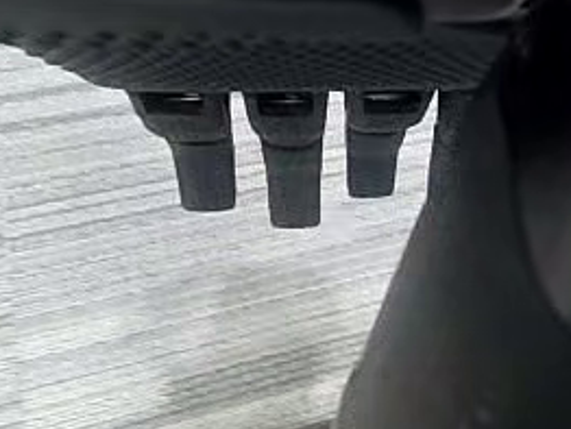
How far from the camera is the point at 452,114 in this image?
0.360 ft

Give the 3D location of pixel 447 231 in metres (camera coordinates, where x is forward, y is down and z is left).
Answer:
(0.071, 0.002, -0.018)

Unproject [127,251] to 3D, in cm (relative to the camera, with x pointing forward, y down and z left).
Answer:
(57.0, 3.0, 13.0)

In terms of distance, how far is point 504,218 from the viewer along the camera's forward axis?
6.2 centimetres

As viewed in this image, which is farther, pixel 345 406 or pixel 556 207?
pixel 345 406

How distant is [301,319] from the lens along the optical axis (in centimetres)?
56.4

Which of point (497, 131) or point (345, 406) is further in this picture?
point (345, 406)

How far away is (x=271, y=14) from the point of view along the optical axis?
0.217 feet

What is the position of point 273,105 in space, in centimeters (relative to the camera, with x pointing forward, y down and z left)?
(12.2, -2.0, 0.2)

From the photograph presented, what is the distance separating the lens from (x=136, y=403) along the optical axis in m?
0.554

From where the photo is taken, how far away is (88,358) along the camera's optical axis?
558 millimetres

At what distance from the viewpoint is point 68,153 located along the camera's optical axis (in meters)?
0.579

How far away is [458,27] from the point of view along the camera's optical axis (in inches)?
2.65

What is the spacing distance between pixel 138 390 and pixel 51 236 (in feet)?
0.477

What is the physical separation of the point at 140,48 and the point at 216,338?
1.638 feet

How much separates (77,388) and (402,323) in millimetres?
521

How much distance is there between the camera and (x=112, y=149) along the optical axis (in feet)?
1.906

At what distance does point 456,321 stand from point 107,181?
0.535 metres

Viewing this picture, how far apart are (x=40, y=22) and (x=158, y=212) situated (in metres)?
0.511

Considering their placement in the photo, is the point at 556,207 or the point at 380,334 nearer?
the point at 556,207

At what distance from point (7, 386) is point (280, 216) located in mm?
435
